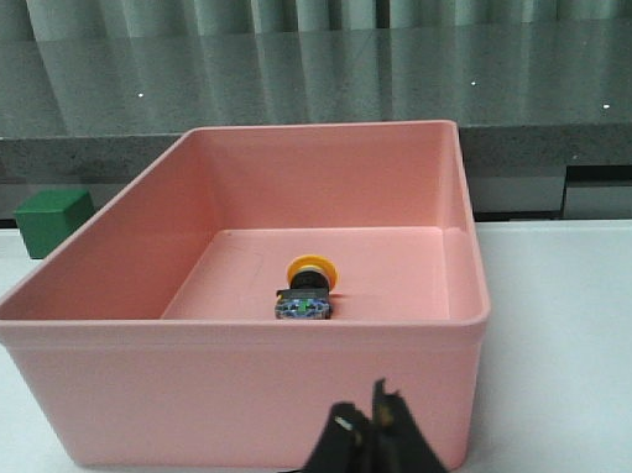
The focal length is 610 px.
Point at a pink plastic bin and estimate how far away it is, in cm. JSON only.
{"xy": [233, 326], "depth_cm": 27.7}
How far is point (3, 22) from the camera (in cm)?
116.4
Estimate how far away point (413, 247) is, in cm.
54.1
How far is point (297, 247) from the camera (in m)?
0.55
